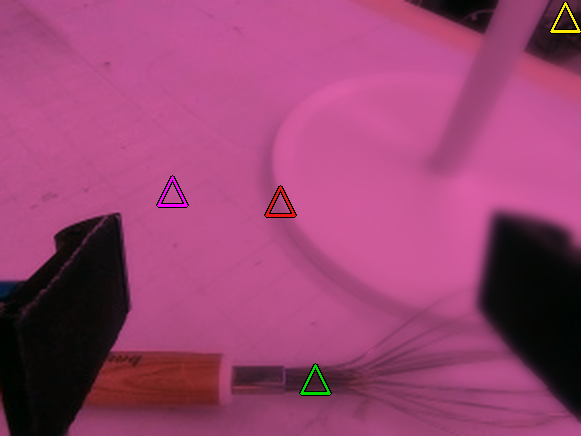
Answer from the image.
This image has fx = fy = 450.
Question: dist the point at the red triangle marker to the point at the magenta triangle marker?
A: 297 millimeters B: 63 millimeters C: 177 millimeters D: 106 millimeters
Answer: B

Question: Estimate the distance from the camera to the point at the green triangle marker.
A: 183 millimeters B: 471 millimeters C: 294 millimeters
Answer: A

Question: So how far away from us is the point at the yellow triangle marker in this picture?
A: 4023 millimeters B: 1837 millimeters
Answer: B

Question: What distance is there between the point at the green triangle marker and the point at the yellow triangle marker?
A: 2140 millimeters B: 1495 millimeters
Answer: A

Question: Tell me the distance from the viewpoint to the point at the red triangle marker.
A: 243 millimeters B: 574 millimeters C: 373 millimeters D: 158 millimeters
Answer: A

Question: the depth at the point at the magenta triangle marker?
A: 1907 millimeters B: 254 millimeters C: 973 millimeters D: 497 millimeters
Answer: B

